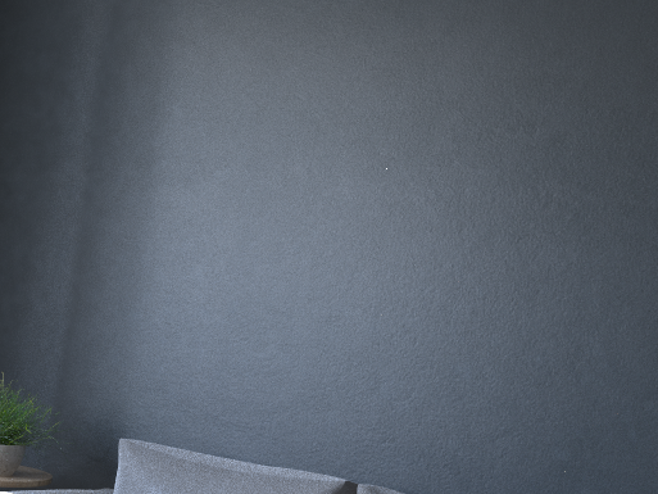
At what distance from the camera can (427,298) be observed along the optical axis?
364 cm

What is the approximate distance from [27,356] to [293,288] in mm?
1189

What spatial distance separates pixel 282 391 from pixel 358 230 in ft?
1.97

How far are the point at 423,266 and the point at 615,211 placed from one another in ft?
2.04

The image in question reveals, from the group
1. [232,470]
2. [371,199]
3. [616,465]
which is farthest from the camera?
[371,199]

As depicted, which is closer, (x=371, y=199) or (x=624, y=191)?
(x=624, y=191)

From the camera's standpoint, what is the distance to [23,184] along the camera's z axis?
177 inches

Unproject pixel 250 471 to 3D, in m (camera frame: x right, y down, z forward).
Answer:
(-0.24, 0.70, 3.52)

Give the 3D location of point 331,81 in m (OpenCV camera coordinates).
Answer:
(0.01, -0.57, 3.92)

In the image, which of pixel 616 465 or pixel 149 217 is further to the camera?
pixel 149 217

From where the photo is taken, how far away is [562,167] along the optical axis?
3506 millimetres

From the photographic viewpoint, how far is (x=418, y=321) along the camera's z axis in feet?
12.0

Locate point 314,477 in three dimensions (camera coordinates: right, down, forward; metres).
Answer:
(-0.04, 0.70, 3.42)

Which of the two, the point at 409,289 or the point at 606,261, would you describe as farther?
the point at 409,289

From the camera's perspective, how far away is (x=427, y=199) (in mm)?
3694

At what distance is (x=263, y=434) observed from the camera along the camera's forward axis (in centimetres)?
384

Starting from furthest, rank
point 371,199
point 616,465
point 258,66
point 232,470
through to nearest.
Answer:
point 258,66
point 371,199
point 232,470
point 616,465

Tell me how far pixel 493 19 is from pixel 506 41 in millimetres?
89

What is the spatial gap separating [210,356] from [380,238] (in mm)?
751

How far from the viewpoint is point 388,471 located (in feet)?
11.9

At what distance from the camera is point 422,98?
376cm

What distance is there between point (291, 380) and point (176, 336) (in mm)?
502

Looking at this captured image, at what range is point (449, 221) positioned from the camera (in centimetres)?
365
